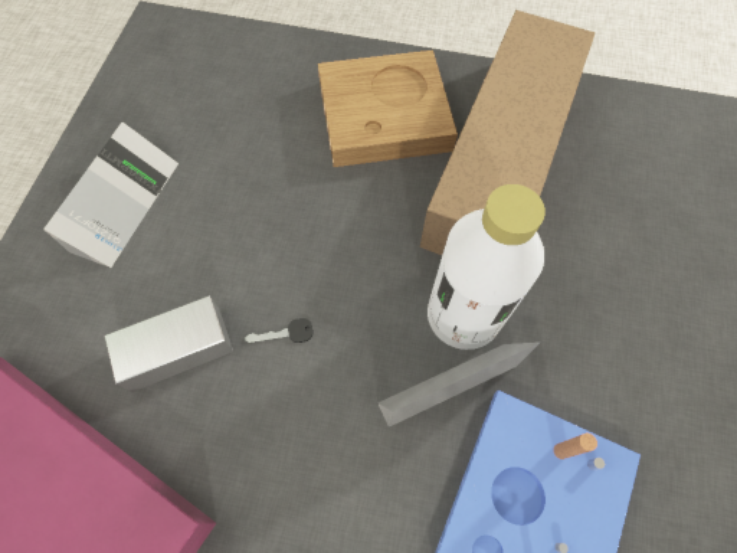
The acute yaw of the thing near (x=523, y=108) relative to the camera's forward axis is 22 degrees.
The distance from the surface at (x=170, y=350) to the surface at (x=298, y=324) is 9.4 cm.
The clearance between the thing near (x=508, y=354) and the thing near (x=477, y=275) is 0.5 cm.
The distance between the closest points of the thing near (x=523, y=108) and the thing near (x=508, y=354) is 5.5 cm.
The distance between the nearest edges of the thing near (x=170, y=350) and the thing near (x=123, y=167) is 7.0 cm.
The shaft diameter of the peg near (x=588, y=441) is 1.0 cm.
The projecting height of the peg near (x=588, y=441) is 4.9 cm.
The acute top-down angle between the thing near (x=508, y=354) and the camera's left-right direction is 25 degrees.
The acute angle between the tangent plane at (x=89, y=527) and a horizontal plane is 0 degrees.
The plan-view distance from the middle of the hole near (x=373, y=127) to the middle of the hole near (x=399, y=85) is 5.4 cm.
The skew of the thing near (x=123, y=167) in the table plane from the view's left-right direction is 69 degrees.
